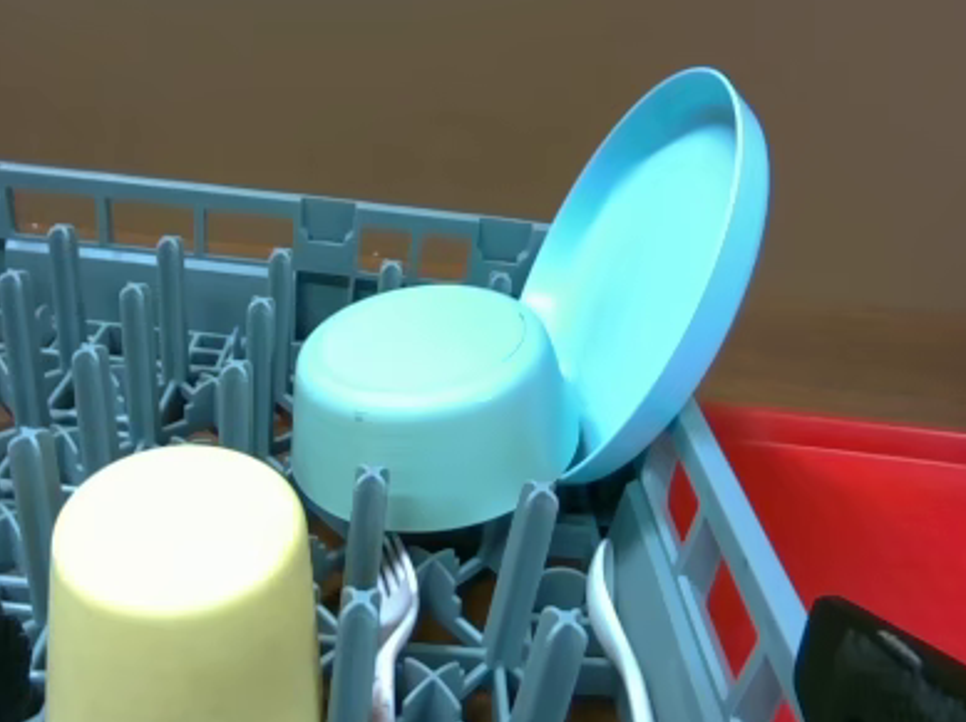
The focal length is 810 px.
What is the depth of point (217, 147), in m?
0.596
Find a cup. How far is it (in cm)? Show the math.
Position in the image: (185, 614)
Edges: (48, 621), (314, 621)
Size in pixels = 314 - 48 = 266 px
True size ~ 5.8 cm
Distance from the camera = focal length * true size / size in pixels = 810 * 5.8 / 266 = 17.7 cm
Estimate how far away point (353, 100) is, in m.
0.578
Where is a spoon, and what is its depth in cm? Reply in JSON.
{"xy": [617, 653], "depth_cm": 26.6}
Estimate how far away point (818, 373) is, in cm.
54.4
